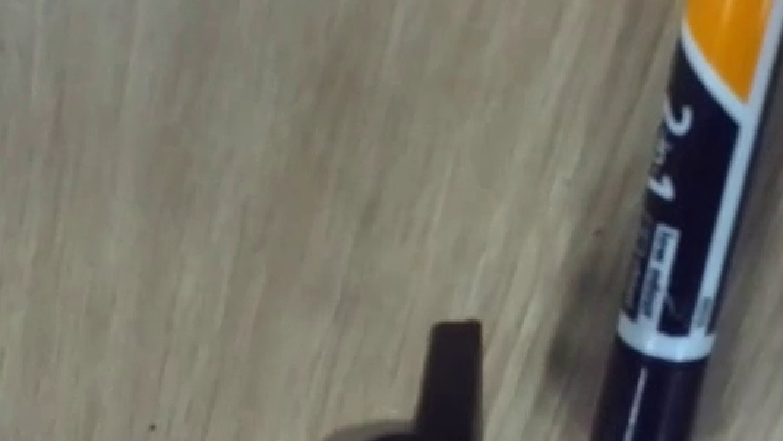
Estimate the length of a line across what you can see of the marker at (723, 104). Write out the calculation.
Actual span ≈ 1.4 cm
Edge pixels: (666, 92), (767, 114)
Span in the image = √((767 - 666)² + (114 - 92)²) = 103 px
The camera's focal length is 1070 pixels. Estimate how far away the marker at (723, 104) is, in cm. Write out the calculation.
Distance from the camera = focal length × actual span / span in the image = 1070 × 1.4 / 103 = 14.5 cm
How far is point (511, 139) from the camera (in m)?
0.17
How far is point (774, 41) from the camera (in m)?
0.15
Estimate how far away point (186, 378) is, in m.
0.19
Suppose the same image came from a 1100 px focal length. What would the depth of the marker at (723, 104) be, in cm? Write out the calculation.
Distance from the camera = focal length × actual span / span in the image = 1100 × 1.4 / 103 = 15.0 cm
